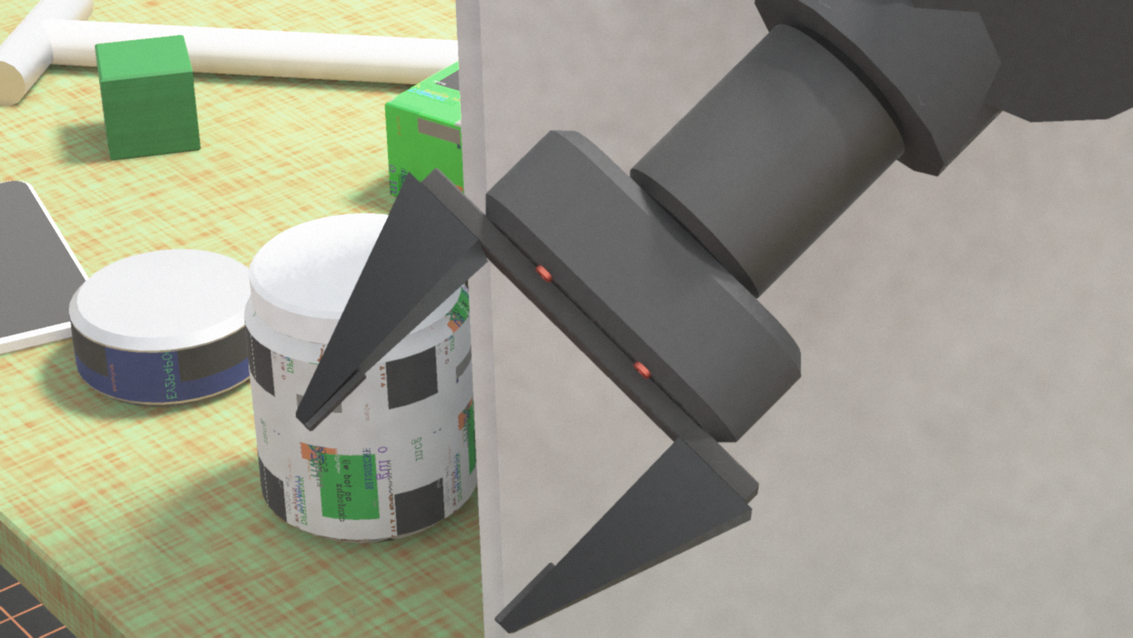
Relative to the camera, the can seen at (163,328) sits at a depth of one hundred four centimetres.
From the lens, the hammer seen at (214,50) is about one hundred thirty-two centimetres away.
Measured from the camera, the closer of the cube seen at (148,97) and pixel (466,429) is pixel (466,429).
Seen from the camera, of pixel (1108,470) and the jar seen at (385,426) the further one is the jar seen at (385,426).
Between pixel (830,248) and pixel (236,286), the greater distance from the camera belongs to pixel (236,286).
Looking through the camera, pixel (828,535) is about eighty-one centimetres away.
